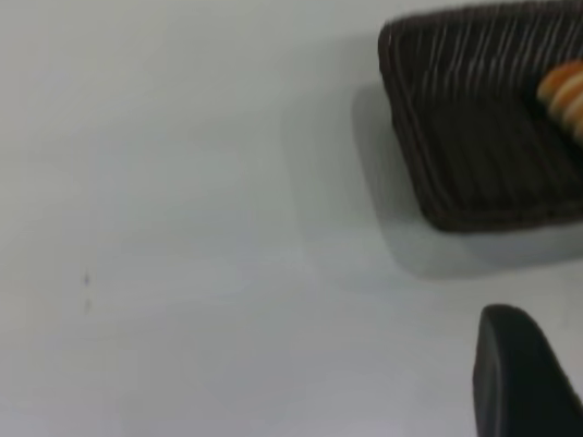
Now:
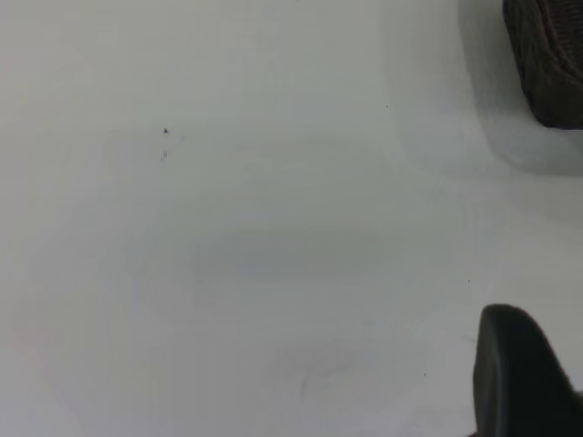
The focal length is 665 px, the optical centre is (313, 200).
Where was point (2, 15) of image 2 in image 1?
out of view
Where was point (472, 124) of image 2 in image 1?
[374, 236]
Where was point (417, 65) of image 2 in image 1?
[321, 182]
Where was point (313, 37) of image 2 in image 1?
[221, 163]
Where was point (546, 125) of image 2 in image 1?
[440, 230]
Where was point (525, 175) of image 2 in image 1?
[426, 281]
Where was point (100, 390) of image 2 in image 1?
out of view
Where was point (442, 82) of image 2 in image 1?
[345, 196]
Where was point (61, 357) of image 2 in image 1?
out of view
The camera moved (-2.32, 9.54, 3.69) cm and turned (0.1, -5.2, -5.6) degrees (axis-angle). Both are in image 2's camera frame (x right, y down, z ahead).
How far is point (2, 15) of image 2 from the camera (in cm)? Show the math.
In image 1: out of view, so can't triangulate
Estimated depth ≈ 53.4 cm
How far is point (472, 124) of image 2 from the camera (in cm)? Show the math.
In image 1: (374, 236)
Lens distortion: small
Corrected for the turn = (374, 236) rotated by (-0.1, 5.2, 5.6) degrees = (432, 246)
Shift in y = 246 - 124 = 122 px
Pixels from centre = 246 - 200 = 46 px
Depth = (focal length × move down - pixels from centre × move ahead) / shift = (665 × 9.54 - 46 × 3.69) / 122 = (6344.1 - 169.74) / 122 = 6174.36 / 122 = 50.6 cm
